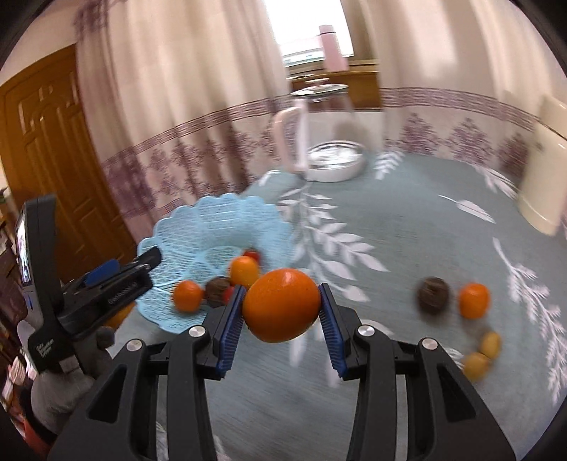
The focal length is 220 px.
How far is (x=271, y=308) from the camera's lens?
95 millimetres

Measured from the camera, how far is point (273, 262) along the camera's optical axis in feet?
0.870

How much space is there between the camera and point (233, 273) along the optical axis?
0.243 metres

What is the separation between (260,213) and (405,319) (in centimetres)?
23.0

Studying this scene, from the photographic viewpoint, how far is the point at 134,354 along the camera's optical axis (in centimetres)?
5.5

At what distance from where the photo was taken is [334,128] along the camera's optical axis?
588 mm

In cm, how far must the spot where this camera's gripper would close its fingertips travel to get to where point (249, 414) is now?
12.8

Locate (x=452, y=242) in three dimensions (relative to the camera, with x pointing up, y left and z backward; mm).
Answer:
(-12, -235, -232)

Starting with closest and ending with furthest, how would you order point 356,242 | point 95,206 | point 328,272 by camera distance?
1. point 328,272
2. point 356,242
3. point 95,206

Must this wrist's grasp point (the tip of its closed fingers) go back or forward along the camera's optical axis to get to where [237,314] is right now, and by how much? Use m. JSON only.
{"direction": "back", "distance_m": 0.033}

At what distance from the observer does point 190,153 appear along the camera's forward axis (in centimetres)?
75.1

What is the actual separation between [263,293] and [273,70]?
657 mm

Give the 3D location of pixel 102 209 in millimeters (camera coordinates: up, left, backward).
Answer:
(187, 1387, -1266)

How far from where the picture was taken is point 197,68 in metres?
0.536

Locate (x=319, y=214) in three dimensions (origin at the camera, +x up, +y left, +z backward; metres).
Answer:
(0.032, -0.061, -0.347)

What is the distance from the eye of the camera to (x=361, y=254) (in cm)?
26.6

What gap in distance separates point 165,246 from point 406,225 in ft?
1.176

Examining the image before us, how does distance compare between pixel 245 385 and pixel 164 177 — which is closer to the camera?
pixel 245 385

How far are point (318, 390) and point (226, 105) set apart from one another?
76.4 cm

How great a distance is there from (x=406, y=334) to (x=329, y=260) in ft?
0.442

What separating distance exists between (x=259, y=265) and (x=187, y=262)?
0.117m

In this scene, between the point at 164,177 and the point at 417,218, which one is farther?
the point at 164,177

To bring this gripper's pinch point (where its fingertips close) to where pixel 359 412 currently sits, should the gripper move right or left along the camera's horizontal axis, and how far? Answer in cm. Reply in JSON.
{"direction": "right", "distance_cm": 2.1}

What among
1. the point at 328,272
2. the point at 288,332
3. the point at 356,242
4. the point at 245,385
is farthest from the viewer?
the point at 356,242

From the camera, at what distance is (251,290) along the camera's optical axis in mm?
107

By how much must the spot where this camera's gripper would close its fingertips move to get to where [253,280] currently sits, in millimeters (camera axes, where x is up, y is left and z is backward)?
(-16, 33, -113)
